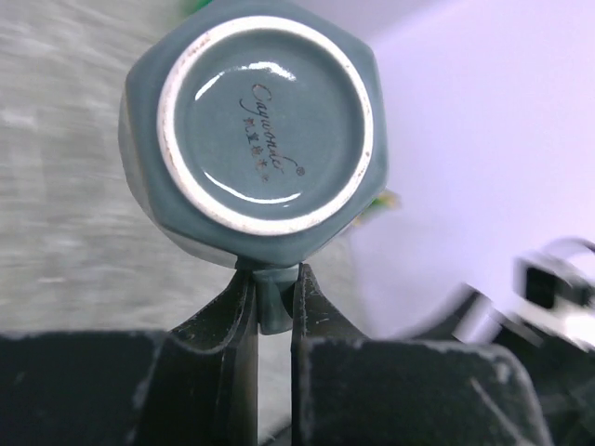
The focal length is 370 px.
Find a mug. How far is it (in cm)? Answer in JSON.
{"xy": [253, 129], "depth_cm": 9.6}
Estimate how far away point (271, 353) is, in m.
0.041
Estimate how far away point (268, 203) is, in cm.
9.6
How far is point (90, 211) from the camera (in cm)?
38.9
